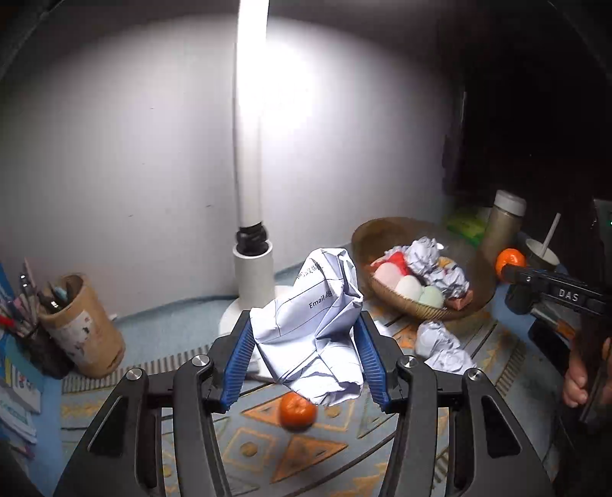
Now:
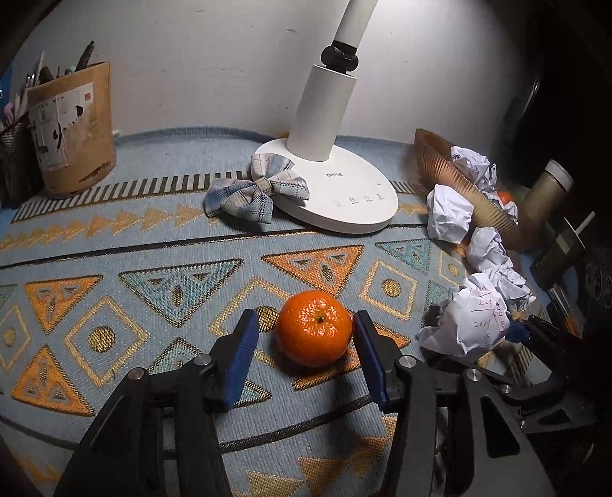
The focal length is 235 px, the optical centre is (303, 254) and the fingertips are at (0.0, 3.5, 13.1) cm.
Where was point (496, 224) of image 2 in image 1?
[435, 317]
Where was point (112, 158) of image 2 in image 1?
[121, 344]
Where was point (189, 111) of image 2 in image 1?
[162, 291]
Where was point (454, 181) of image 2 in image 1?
[385, 293]
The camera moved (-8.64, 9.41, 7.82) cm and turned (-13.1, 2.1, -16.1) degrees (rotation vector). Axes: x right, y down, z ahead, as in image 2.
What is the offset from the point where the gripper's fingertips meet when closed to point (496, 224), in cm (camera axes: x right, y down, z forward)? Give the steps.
In image 1: (435, 317)
Lens distortion: too large to triangulate
Depth by eye ≈ 20.1 cm
Right of the camera ≈ 22.3 cm
Down from the camera ≈ -3.4 cm
From the fingertips = (right, down, depth) − fingertips = (22.3, -3.4, 20.1) − (0.0, 3.5, 13.1) = (22.3, -6.9, 7.0) cm
Between the fingers? no
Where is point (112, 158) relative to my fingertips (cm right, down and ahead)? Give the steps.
In image 1: (121, 344)
Lens distortion: too large to triangulate
Depth by eye ≈ 16.8 cm
Right of the camera ≈ -19.9 cm
Down from the camera ≈ -10.0 cm
From the fingertips = (right, down, depth) − fingertips = (-19.9, -10.0, 16.8) − (0.0, 3.5, 13.1) = (-19.9, -13.5, 3.7) cm
Between the fingers? no
